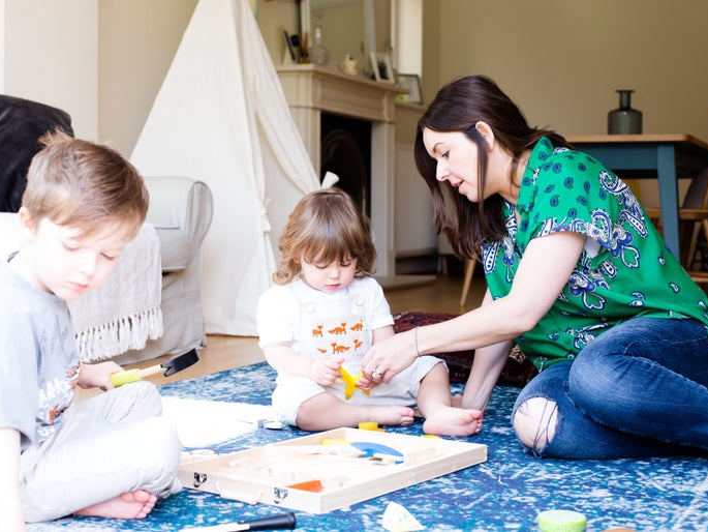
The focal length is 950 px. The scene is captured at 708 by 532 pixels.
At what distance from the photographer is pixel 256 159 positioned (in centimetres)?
327

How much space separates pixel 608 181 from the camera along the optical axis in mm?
1594

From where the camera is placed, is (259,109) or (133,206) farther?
(259,109)

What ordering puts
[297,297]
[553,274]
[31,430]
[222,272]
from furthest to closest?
[222,272]
[297,297]
[553,274]
[31,430]

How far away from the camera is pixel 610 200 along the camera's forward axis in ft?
5.06

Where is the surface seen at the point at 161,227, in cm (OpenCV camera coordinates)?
(-56, -11, 276)

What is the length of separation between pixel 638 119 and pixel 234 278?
1918 mm

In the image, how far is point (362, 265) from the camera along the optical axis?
6.22 feet

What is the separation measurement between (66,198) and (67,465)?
0.34 meters

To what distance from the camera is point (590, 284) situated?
5.14 feet

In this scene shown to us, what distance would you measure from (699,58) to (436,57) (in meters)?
1.76

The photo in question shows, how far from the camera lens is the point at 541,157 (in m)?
1.57

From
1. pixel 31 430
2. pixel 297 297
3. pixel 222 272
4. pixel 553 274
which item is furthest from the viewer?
pixel 222 272

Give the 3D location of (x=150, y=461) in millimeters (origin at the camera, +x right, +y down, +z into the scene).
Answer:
(-257, 246, 1193)

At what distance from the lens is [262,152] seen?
137 inches

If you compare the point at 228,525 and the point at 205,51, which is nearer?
the point at 228,525

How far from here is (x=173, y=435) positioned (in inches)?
48.2

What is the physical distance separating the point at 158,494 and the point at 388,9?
5087 mm

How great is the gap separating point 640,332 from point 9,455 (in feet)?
3.20

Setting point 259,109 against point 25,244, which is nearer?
point 25,244

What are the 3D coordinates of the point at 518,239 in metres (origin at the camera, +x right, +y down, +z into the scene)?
(0.28, -0.05, 1.62)

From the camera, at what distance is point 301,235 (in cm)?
182

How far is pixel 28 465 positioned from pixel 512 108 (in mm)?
942
